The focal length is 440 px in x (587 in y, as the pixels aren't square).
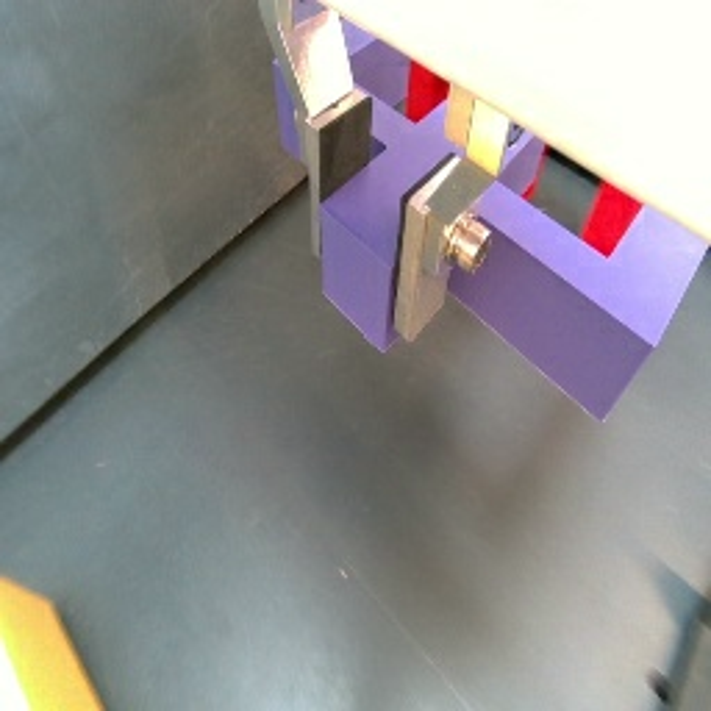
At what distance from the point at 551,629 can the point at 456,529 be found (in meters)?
0.047

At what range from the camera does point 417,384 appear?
0.233 meters

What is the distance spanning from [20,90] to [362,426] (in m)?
0.210

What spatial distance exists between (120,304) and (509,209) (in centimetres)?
20.3

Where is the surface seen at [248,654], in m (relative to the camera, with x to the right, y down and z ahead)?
(-0.041, 0.091, 0.178)

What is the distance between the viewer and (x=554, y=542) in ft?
0.638

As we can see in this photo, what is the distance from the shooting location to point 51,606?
18.1 cm

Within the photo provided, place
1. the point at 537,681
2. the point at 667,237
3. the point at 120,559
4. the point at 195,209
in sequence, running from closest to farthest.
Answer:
the point at 667,237, the point at 537,681, the point at 120,559, the point at 195,209

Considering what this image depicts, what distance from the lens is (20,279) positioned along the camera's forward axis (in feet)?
0.704

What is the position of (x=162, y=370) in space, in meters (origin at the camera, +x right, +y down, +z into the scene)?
(-0.102, 0.005, 0.241)

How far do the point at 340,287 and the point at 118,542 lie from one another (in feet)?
0.457

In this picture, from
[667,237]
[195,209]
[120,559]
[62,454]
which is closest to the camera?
[667,237]

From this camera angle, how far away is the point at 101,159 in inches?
9.12

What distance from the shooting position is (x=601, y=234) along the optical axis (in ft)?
0.810

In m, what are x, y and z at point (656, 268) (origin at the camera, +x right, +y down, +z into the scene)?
(0.097, -0.021, 0.135)

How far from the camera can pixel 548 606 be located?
0.183m

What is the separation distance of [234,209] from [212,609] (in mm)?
174

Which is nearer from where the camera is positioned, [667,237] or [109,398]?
[667,237]

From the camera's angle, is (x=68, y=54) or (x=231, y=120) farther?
(x=231, y=120)

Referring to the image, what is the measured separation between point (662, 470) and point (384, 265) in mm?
171

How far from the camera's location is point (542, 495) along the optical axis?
8.04 inches

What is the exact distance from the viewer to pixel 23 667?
0.137m

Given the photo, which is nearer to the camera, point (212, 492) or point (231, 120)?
point (212, 492)
